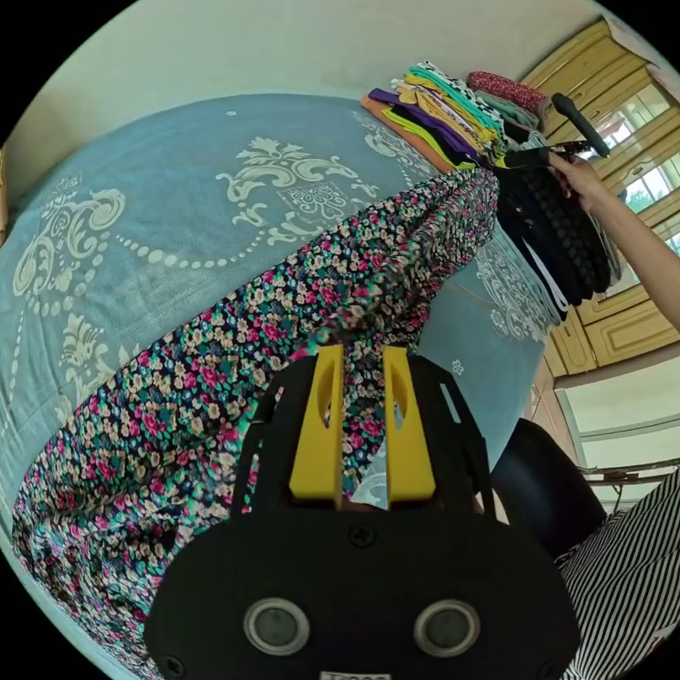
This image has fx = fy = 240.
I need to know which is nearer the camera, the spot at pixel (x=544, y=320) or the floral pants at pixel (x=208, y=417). That's the floral pants at pixel (x=208, y=417).
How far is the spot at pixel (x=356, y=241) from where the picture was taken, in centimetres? 33.7 cm from the camera.
